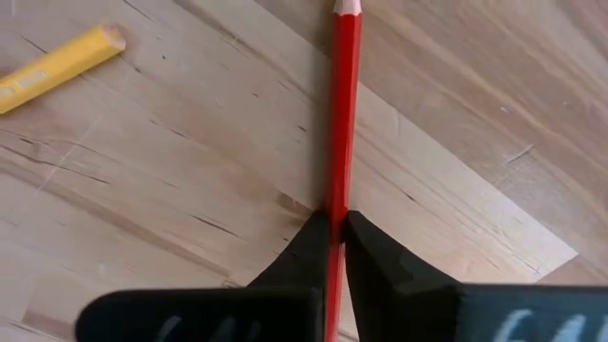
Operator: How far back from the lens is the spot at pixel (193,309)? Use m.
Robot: 0.035
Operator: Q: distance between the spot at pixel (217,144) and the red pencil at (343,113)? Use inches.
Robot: 1.6
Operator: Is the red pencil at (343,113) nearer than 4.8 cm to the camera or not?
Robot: No.
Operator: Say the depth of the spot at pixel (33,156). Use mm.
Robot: 102
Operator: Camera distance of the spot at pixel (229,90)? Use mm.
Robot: 90
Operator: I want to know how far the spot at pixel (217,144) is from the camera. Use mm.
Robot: 98
